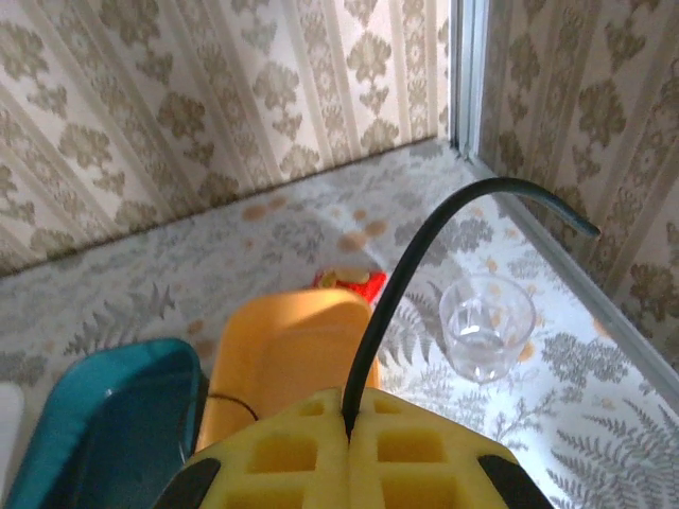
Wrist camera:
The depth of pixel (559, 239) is 0.57 m.
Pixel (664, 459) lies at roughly 0.35 m from the camera.
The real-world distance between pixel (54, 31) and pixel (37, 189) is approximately 0.23 m.
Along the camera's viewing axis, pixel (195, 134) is 0.61 m out.
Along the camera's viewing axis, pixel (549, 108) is 0.50 m out.
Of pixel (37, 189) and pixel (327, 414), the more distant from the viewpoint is pixel (37, 189).
